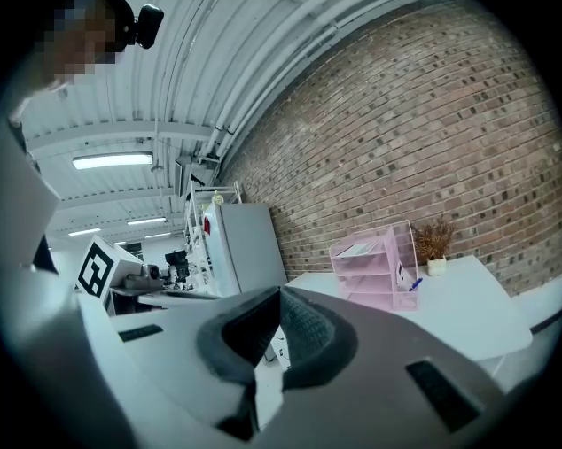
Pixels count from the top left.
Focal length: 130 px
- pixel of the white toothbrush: Can't see any white toothbrush.
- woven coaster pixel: No woven coaster visible.
